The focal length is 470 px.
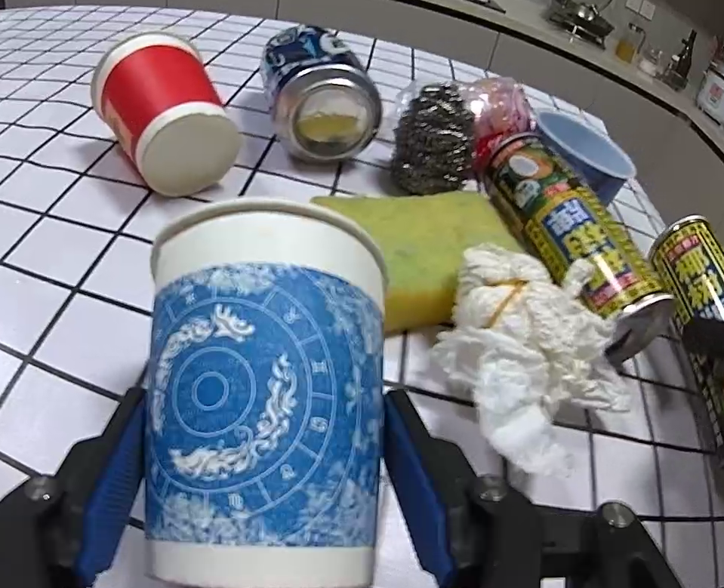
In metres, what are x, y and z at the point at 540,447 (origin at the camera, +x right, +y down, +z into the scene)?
(0.066, 0.054, 0.150)

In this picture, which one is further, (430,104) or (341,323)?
(430,104)

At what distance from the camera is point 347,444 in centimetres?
9.1

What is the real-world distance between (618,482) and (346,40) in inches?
19.37

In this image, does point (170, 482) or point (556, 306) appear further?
point (556, 306)

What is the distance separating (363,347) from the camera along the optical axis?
10.2 centimetres

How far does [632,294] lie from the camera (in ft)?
0.59

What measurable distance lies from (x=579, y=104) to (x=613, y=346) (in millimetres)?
1649

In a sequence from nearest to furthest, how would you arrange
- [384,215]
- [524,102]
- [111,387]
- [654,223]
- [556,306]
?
[111,387], [556,306], [384,215], [524,102], [654,223]

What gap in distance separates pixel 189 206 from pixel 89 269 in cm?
6.2

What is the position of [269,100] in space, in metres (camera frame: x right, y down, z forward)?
(-0.049, -0.111, 0.244)

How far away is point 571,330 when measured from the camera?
16.4 cm

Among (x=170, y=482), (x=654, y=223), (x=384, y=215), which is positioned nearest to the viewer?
(x=170, y=482)

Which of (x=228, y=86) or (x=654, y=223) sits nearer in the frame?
(x=228, y=86)

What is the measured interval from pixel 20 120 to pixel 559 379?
13.83 inches

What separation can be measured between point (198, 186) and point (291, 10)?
150.5cm

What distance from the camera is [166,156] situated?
193 millimetres

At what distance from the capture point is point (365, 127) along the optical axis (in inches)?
9.73

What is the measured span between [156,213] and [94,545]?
175 mm

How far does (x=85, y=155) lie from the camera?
0.23 meters

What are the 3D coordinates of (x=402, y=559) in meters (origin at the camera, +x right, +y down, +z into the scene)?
(0.016, 0.083, 0.128)

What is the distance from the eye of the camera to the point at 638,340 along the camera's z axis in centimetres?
19.4

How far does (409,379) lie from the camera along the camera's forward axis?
0.581 ft
